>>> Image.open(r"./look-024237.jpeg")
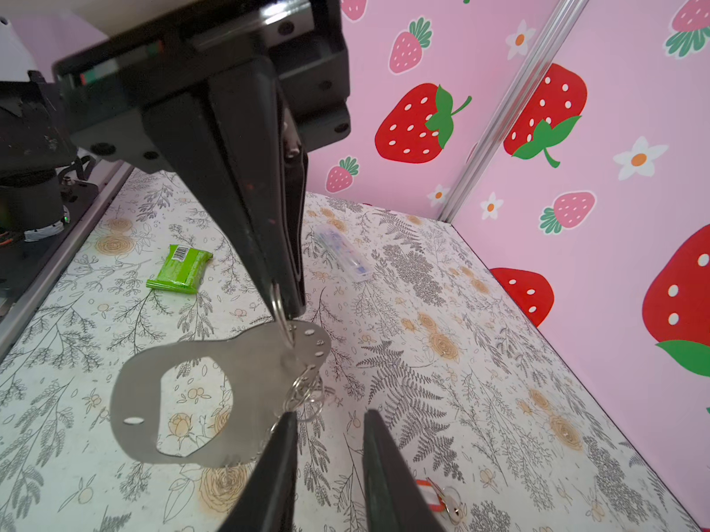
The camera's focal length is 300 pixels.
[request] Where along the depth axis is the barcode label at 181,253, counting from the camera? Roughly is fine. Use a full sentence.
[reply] In camera coordinates, the barcode label at 181,253 has a depth of 36cm.
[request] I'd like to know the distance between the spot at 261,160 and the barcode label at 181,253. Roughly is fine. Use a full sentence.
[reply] The distance from the spot at 261,160 to the barcode label at 181,253 is 32cm.
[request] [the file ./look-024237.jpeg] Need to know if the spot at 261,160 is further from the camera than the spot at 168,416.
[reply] no
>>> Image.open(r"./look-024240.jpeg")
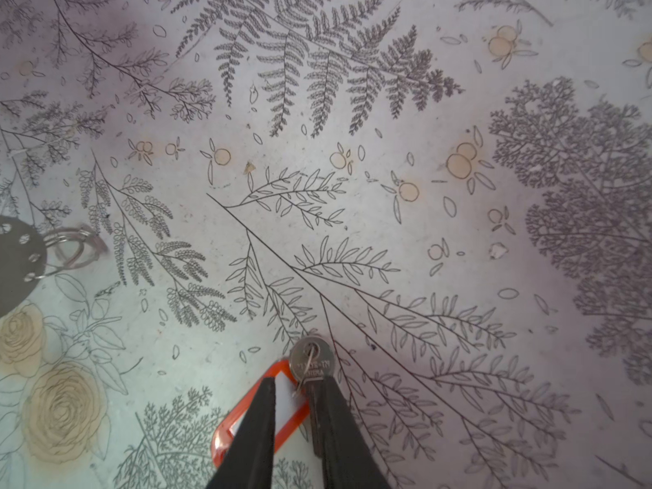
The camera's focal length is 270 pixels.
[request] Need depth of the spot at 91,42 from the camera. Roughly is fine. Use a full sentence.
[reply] In camera coordinates, the spot at 91,42 has a depth of 14cm.
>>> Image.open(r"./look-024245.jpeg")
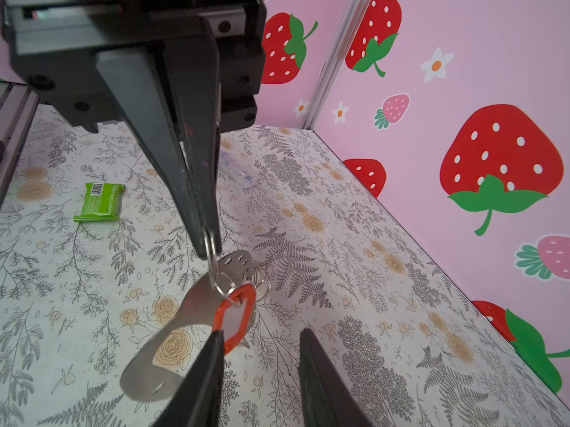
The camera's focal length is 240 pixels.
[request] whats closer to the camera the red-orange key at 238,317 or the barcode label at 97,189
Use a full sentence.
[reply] In the depth comparison of the red-orange key at 238,317 and the barcode label at 97,189, the closer one is the red-orange key.
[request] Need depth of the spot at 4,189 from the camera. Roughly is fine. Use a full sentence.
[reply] The depth of the spot at 4,189 is 30cm.
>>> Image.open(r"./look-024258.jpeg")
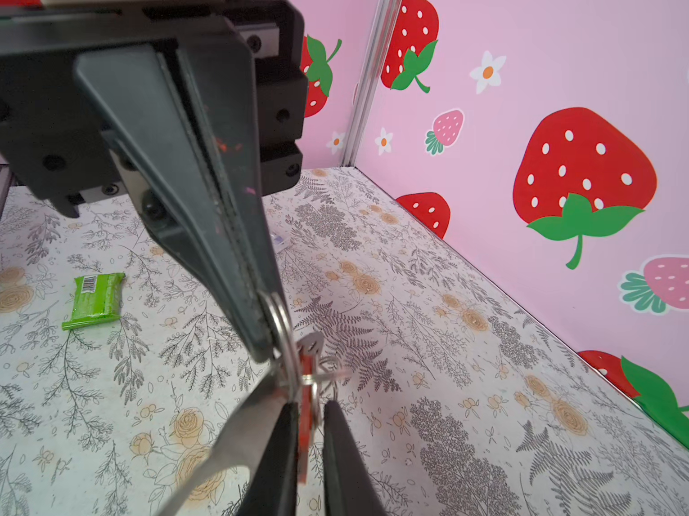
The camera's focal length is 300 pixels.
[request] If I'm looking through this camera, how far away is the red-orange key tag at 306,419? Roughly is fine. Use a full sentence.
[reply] The red-orange key tag at 306,419 lies at roughly 9cm from the camera.
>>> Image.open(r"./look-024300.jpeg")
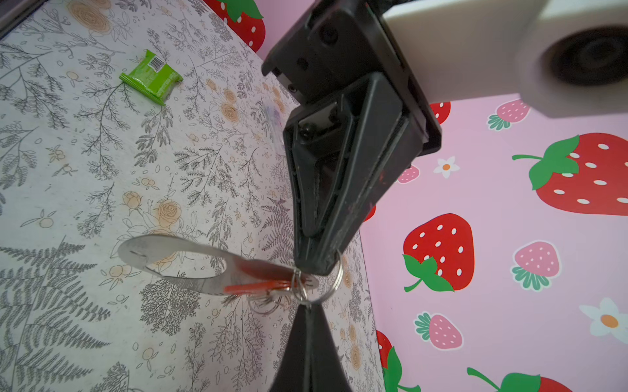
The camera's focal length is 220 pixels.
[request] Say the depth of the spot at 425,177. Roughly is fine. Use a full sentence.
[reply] The spot at 425,177 lies at roughly 66cm from the camera.
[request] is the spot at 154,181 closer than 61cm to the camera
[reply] yes
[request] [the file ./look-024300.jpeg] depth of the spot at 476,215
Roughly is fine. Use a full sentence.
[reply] Seen from the camera, the spot at 476,215 lies at a depth of 55cm.
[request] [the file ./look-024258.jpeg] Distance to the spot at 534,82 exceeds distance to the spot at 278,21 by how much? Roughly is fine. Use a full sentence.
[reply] The depth offset of the spot at 534,82 relative to the spot at 278,21 is 41cm.
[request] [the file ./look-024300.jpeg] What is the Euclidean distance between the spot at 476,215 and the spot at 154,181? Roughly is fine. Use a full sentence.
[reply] The spot at 154,181 lies at a distance from the spot at 476,215 of about 67cm.
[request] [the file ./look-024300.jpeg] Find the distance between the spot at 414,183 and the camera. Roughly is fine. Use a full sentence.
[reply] Along the camera's viewing axis, the spot at 414,183 is 68cm out.
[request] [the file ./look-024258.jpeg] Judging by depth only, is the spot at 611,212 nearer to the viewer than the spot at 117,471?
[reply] no
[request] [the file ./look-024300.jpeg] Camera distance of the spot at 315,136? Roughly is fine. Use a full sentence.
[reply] The spot at 315,136 has a depth from the camera of 12cm.
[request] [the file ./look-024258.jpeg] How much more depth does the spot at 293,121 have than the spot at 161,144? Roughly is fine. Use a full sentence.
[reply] The depth of the spot at 293,121 exceeds that of the spot at 161,144 by 6cm.
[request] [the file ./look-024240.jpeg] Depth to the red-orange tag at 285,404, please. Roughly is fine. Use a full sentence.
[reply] From the lens, the red-orange tag at 285,404 is about 11cm away.
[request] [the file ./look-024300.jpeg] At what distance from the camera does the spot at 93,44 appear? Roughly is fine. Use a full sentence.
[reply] The depth of the spot at 93,44 is 27cm.
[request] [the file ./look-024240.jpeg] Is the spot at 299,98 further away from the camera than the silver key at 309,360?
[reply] yes
